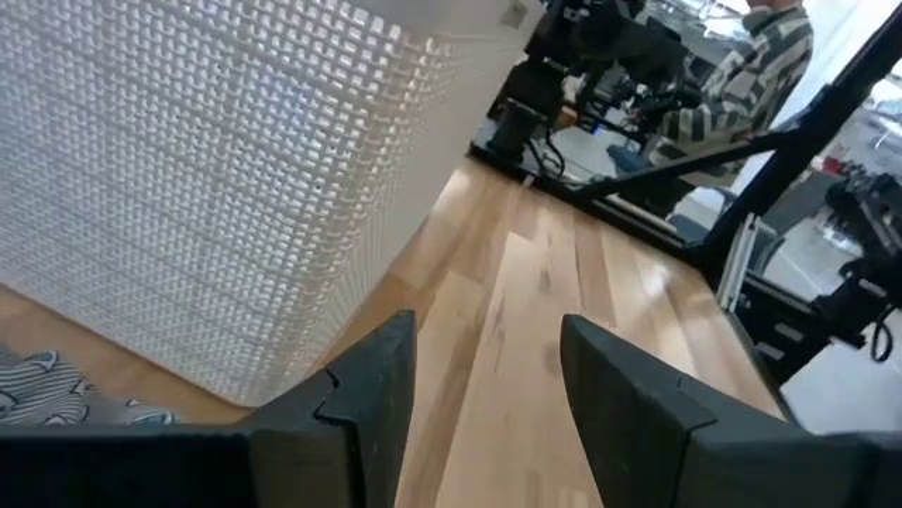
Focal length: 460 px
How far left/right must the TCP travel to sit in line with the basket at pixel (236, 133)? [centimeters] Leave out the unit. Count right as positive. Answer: -8.1
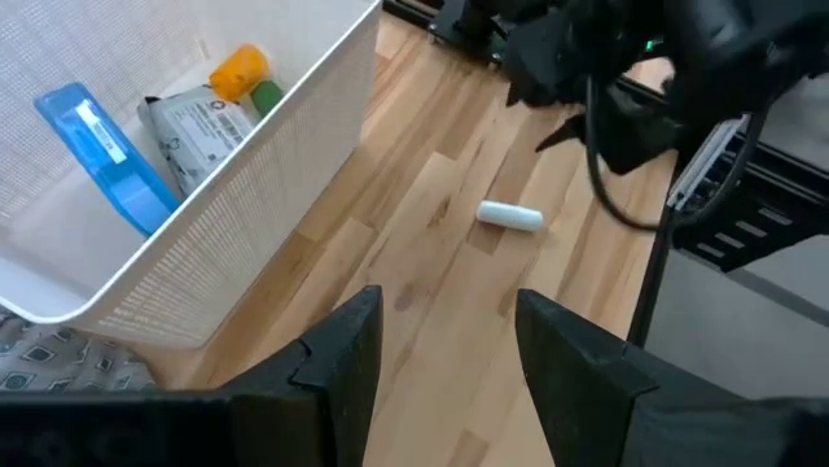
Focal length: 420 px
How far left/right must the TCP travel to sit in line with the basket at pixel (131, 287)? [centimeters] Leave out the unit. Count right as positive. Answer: -18.7
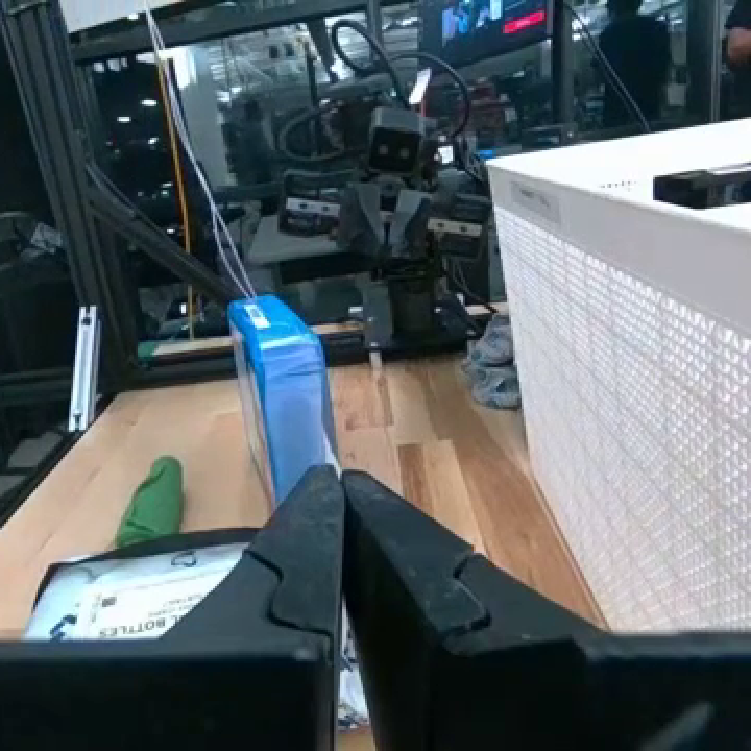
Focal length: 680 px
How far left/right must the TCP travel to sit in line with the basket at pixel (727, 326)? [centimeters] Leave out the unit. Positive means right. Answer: +9.5
